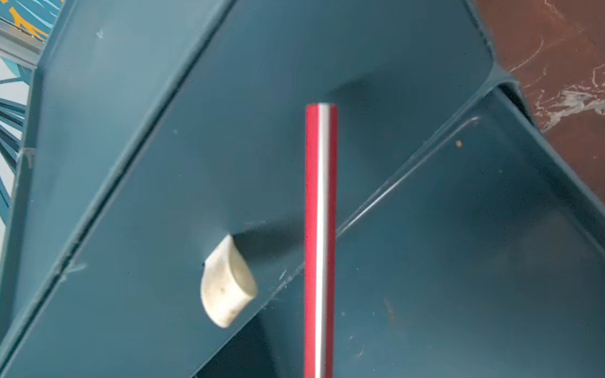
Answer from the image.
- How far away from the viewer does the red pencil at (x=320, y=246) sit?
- 7.6 cm
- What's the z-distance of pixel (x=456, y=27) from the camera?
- 9.1 cm
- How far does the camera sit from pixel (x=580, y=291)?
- 13.6 cm
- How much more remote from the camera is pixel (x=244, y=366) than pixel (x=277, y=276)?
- 7.2 cm
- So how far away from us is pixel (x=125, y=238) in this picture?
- 10.1 cm
